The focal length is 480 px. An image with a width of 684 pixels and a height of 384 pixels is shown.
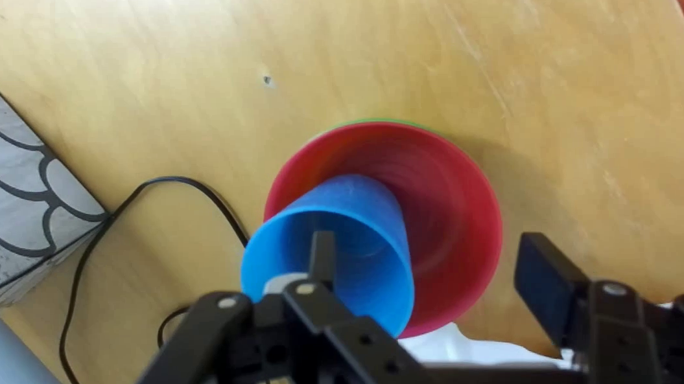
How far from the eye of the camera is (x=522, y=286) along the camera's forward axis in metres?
0.16

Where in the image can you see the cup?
(373,199)

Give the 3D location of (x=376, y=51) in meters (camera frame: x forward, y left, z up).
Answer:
(0.266, -0.019, 0.078)

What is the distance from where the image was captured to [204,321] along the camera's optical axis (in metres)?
0.10

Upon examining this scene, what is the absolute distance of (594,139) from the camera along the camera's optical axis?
0.861 ft

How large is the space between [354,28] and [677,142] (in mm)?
183

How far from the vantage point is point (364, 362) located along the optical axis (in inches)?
3.40

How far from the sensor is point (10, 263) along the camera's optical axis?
0.809 feet

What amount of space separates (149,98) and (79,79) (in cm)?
4.7

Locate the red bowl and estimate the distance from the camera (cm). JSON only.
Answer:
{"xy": [454, 192], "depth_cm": 26.6}

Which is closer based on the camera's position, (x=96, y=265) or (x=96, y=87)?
(x=96, y=87)

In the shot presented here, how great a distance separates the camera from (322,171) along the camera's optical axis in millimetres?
275

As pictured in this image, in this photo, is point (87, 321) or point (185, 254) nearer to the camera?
point (185, 254)

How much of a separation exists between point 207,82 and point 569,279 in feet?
0.75

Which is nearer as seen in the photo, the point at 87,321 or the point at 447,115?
the point at 447,115

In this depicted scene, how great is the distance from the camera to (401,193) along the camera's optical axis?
0.28 metres

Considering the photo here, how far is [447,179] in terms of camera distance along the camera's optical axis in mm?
265

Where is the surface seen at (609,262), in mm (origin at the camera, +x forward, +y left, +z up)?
(282, -159, -42)
